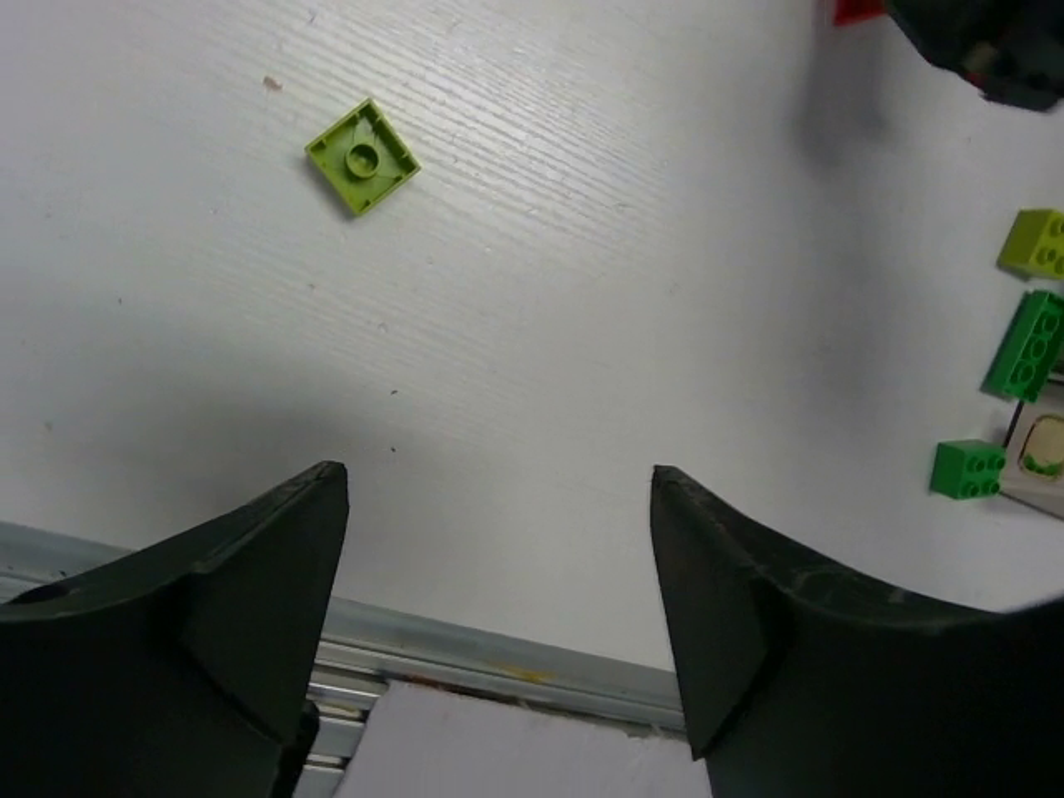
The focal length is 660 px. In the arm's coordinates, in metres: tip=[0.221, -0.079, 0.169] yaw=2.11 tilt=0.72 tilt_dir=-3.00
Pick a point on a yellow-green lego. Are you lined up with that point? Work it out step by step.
Yellow-green lego: pixel (1033, 250)
Where the gripper would land, going straight down: (398, 364)
Gap right in the image ~ 0.349 m
Gap up in the image ~ 0.052 m
Image right, in the arm's axes = (cos(yaw), sin(yaw)) = (cos(2.11), sin(2.11)) = (-0.513, 0.858)
Image up, in the arm's axes = (-sin(yaw), cos(yaw)) = (-0.858, -0.513)
Move = gap right * image right + gap up * image up = 0.349 * (-0.513, 0.858) + 0.052 * (-0.858, -0.513) = (-0.224, 0.273) m
Goal = tip + move = (0.221, -0.079) + (-0.224, 0.273) = (-0.003, 0.194) m
Length of the move = sqrt((-0.224)**2 + 0.273**2) = 0.353 m
Lined up (within 0.02 m)? 0.353 >= 0.02, so no
